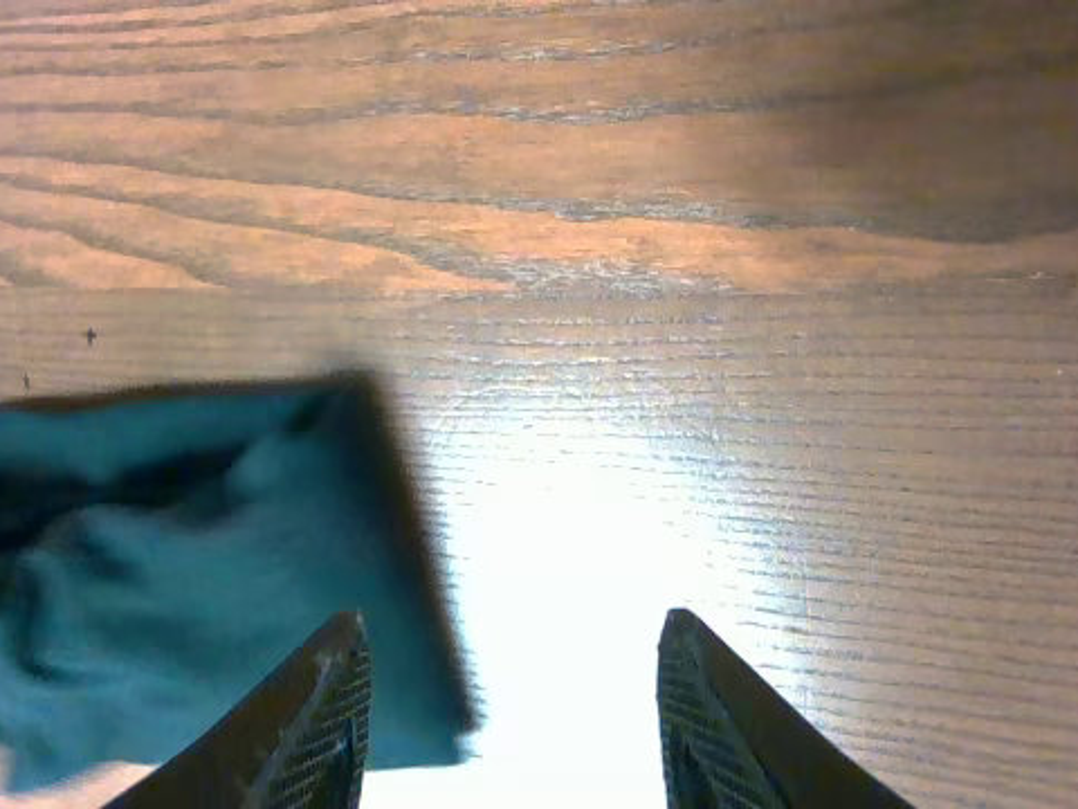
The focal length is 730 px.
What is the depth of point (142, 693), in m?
0.269
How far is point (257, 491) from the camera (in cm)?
24.0
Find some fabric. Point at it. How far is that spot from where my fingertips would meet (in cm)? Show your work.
Where the fingertips would meet: at (510, 669), depth ~ 9.5 cm
Fabric: at (77, 565), depth ~ 26.4 cm
Ahead = object depth - fingertip depth = 26.4 - 9.5 = 16.9 cm
Right of the fingertips ~ -15.8 cm
Down from the fingertips ~ 2.5 cm
Straight-line distance = sqrt(ahead**2 + right**2 + down**2) = sqrt(16.9**2 + (-15.8)**2 + 2.5**2) = 23.3 cm
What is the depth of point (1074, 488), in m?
0.174
